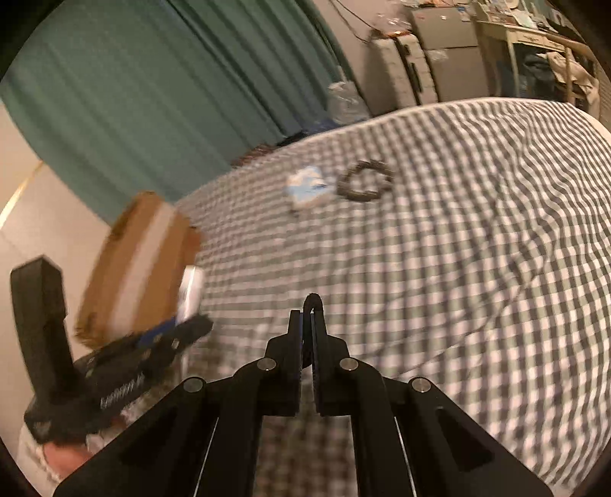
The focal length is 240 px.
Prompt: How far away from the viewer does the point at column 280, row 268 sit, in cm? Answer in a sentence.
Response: The camera sees the point at column 280, row 268 at a depth of 28.7 centimetres.

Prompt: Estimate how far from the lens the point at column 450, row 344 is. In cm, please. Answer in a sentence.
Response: Measured from the camera, the point at column 450, row 344 is 15.1 centimetres away.

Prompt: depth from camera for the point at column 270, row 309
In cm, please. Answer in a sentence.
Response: From the lens, the point at column 270, row 309 is about 26.2 centimetres away.

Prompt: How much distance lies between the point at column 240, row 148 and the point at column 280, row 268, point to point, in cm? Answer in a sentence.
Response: The actual distance between the point at column 240, row 148 and the point at column 280, row 268 is close to 165.8 centimetres.

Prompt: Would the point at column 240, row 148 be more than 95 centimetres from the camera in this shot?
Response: yes

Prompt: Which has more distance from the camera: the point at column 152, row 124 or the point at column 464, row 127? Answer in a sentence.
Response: Of the point at column 464, row 127 and the point at column 152, row 124, the one farther from the camera is the point at column 152, row 124.

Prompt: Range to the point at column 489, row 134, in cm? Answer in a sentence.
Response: The camera's distance to the point at column 489, row 134 comes out to 20.0 centimetres.

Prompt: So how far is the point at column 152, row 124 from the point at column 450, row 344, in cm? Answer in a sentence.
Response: The real-world distance between the point at column 152, row 124 and the point at column 450, row 344 is approximately 139.6 centimetres.

